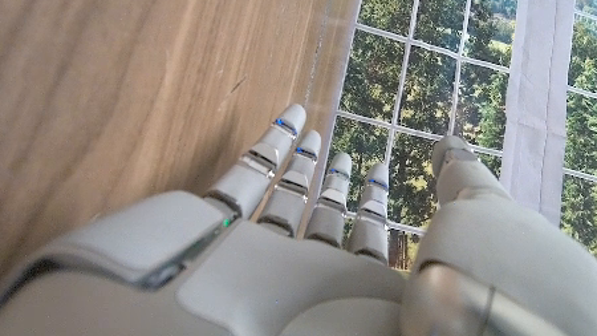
The surface at (117,156) or the surface at (324,130), which one's closer? Answer: surface at (117,156)
From the camera, how far is the surface at (203,19), in cm? Digits only. Answer: 15.0
What distance is the surface at (584,104) from the camera at, in cm? Digits only. Answer: 61.2
Which is at a greater distance from the camera, the surface at (16,55) or the surface at (478,113)? Answer: surface at (478,113)
How far is the surface at (536,158) from where the picture was taken, in cm? Digits only. Answer: 59.9
The surface at (117,156) from the surface at (16,55), distance, in cm? Digits only. Answer: 4.1
